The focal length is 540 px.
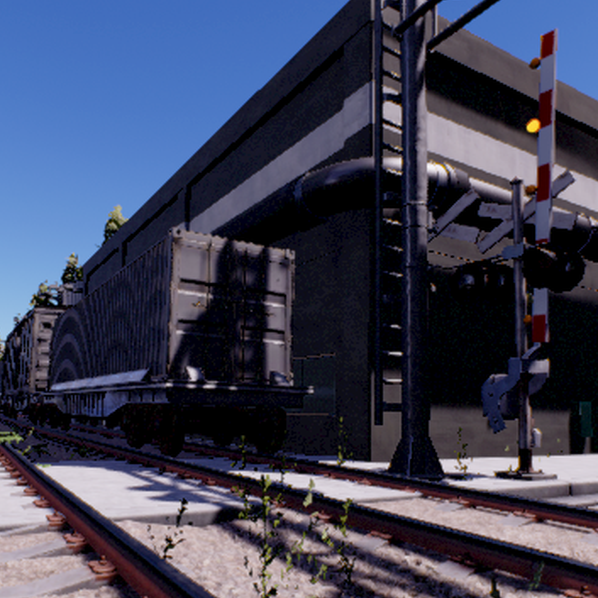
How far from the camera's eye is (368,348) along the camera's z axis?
11.7 meters

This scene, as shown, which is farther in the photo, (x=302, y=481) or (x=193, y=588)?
(x=302, y=481)

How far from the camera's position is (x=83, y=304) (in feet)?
49.7

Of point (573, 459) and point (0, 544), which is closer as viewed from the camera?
point (0, 544)

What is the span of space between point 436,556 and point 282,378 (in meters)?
5.93

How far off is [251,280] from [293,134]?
7.20 m

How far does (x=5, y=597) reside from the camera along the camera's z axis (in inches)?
109

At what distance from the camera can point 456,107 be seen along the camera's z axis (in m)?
15.0

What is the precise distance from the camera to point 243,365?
9702 mm

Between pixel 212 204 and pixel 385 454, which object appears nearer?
pixel 385 454

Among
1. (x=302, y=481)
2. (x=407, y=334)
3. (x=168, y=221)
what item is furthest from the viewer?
(x=168, y=221)

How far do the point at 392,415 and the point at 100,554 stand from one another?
29.4ft

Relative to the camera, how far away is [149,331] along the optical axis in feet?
32.9

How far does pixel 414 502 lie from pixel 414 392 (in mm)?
2660

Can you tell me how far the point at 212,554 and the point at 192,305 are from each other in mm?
5891

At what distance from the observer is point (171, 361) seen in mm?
9006

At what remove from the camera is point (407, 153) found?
32.5 ft

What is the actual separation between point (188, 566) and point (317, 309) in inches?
413

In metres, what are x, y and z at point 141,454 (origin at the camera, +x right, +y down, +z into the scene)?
(-2.92, 2.88, 9.53)

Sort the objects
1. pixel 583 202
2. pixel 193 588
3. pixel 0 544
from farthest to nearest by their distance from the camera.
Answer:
1. pixel 583 202
2. pixel 0 544
3. pixel 193 588

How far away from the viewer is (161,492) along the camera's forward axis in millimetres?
6269

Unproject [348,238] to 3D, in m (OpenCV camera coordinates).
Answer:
(1.08, -1.35, 12.84)

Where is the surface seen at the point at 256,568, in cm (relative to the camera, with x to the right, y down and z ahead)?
(-32, 198, 380)
